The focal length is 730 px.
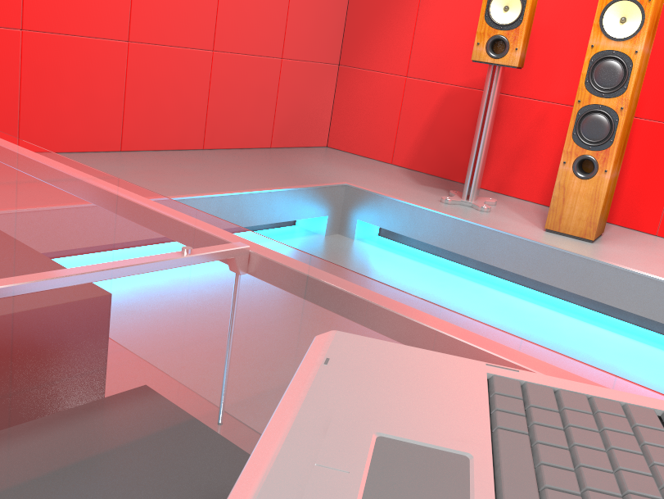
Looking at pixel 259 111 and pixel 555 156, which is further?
pixel 259 111

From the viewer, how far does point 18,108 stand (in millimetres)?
2945

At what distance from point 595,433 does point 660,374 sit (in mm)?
2235

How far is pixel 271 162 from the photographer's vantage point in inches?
145

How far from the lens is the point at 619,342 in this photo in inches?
104

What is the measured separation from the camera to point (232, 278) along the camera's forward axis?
607 millimetres

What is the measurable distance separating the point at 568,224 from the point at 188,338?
2.77 m

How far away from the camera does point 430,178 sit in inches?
156

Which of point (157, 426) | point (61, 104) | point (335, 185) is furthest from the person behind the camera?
point (335, 185)

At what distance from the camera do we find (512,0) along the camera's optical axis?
309 centimetres

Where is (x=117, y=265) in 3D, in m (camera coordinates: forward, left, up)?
(0.59, 0.18, -0.01)

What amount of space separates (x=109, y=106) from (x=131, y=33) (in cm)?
34

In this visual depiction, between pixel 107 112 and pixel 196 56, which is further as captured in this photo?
pixel 196 56

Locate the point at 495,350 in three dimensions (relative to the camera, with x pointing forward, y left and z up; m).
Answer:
(0.54, -0.12, -0.07)

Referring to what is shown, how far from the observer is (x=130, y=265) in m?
0.60

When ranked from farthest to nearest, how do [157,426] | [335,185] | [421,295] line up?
[335,185] > [421,295] > [157,426]

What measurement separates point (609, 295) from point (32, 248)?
2476 mm

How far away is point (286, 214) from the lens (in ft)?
10.4

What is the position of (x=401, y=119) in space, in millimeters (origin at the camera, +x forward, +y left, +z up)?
(4142, -396, 742)

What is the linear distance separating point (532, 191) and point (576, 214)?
2.31 ft

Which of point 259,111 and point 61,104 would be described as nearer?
point 61,104

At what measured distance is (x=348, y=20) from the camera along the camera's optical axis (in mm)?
4297

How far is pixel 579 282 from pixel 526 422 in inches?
99.0
